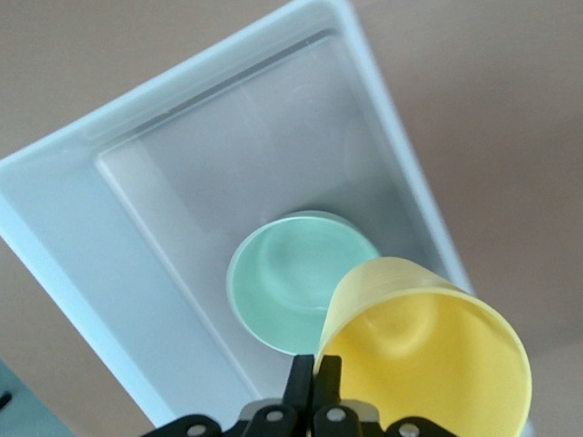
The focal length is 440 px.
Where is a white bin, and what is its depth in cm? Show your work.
Pixel: (146, 152)
Opposite edges: (67, 317), (405, 135)
Apparent size = √((405 - 67)² + (317 - 135)²) = 384 px
True size ≈ 29.6 cm
Depth = focal length × true size / apparent size = 440 × 29.6 / 384 = 33.9 cm
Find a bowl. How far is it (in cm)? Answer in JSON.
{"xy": [289, 283], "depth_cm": 38.5}
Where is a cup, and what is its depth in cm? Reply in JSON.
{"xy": [426, 364], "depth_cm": 21.5}
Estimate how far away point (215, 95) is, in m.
0.333
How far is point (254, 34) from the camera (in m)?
0.314
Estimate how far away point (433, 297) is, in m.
0.229
